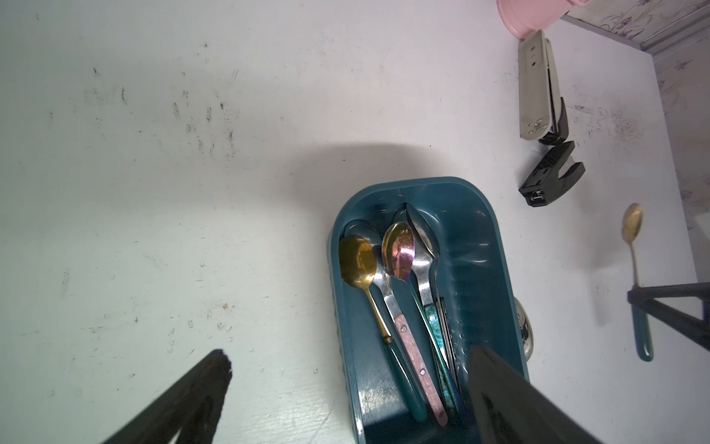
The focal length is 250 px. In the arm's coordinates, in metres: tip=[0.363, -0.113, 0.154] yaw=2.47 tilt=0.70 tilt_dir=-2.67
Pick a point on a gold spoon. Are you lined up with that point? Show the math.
Gold spoon: pixel (642, 335)
Where the gripper would land if lowered vertically: (299, 302)
Offset right in the image ≈ 0.415 m
Offset up in the image ≈ -0.051 m
Image right, in the arm's axes = (cos(yaw), sin(yaw)) = (cos(2.47), sin(2.47)) = (-0.783, 0.622)
Image up, in the arm's axes = (-sin(yaw), cos(yaw)) = (-0.622, -0.783)
Move = offset right × image right + offset up × image up = 0.415 × (-0.783, 0.622) + (-0.051) × (-0.622, -0.783) = (-0.293, 0.298) m
Target = tip + move = (0.363, -0.113) + (-0.293, 0.298) = (0.070, 0.185) m
Distance to move = √((-0.293)² + 0.298²) = 0.418 m
Lined up (within 0.02 m)? 0.418 ≥ 0.02, so no
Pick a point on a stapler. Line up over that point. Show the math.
Stapler: pixel (543, 113)
Where the gripper would land if lowered vertically: (299, 302)
Offset right in the image ≈ 0.321 m
Offset up in the image ≈ 0.222 m
Image right, in the arm's axes = (cos(yaw), sin(yaw)) = (cos(2.47), sin(2.47)) = (-0.783, 0.622)
Image up, in the arm's axes = (-sin(yaw), cos(yaw)) = (-0.622, -0.783)
Move = offset right × image right + offset up × image up = 0.321 × (-0.783, 0.622) + 0.222 × (-0.622, -0.783) = (-0.389, 0.026) m
Target = tip + move = (0.363, -0.113) + (-0.389, 0.026) = (-0.026, -0.087) m
Distance to move = √((-0.389)² + 0.026²) = 0.390 m
Already lined up (within 0.02 m)? 0.390 ≥ 0.02, so no
